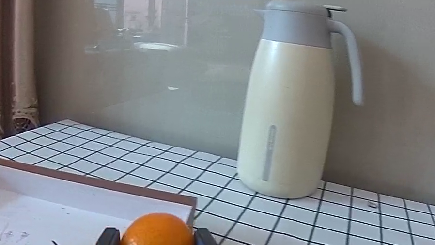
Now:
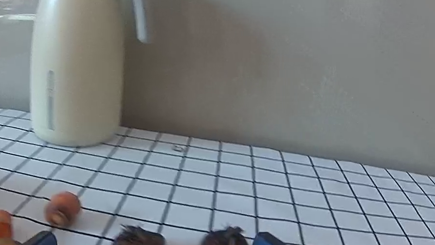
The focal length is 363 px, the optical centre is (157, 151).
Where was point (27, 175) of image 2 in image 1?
[251, 226]
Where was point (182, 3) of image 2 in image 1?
[379, 65]
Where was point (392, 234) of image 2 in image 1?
out of view
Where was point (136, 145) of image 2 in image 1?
[337, 200]
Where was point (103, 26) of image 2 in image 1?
[323, 86]
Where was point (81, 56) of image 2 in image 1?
[303, 114]
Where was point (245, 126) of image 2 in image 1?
[424, 185]
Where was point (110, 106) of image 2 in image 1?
[319, 162]
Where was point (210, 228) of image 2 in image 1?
out of view
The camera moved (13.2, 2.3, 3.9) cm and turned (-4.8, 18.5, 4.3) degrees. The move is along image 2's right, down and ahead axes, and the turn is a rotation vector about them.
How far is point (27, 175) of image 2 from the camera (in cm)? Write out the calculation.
In image 1: (251, 226)
Lens distortion: too large to triangulate
Estimated depth ≈ 40.8 cm
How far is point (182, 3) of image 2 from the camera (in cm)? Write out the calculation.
In image 1: (379, 65)
Lens distortion: too large to triangulate
Estimated depth ≈ 51.3 cm
